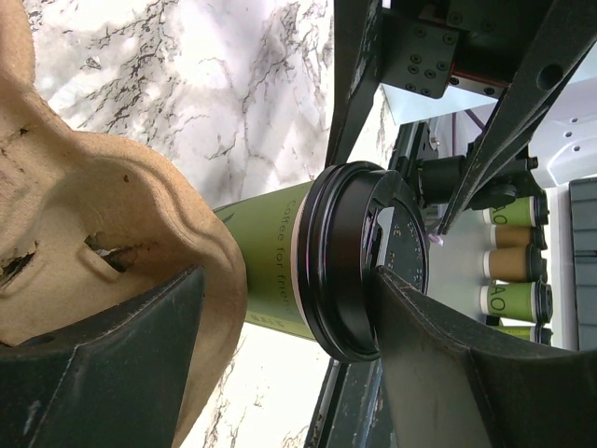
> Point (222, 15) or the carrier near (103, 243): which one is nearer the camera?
carrier near (103, 243)
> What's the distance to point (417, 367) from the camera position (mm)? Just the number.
91
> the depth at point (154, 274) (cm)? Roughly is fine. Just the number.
15
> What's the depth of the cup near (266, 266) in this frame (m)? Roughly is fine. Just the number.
0.15
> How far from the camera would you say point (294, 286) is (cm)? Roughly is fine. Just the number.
14
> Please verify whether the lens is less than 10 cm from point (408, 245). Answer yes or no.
No
